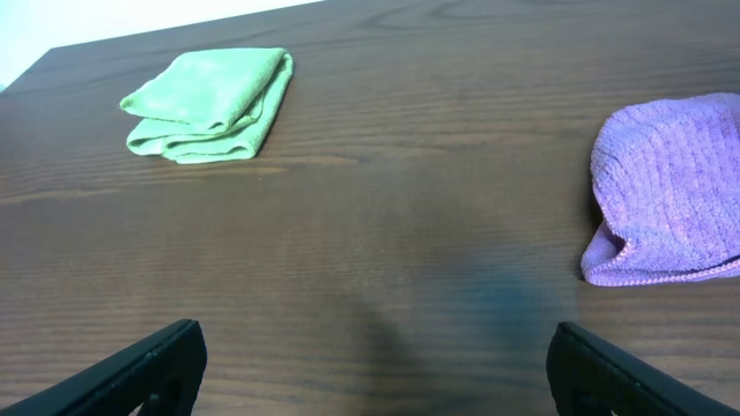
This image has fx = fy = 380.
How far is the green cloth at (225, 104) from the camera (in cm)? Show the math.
Physical size ≈ 14.9 cm
Edge pixels: (126, 111), (280, 101)
Size in pixels = √((280 − 126)² + (111 − 101)²) = 154 px
Depth = focal length × physical size / size in pixels = 380 × 14.9 / 154 = 36.8 cm
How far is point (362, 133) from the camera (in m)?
0.33
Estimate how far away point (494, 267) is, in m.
0.23
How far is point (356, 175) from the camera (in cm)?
30.2
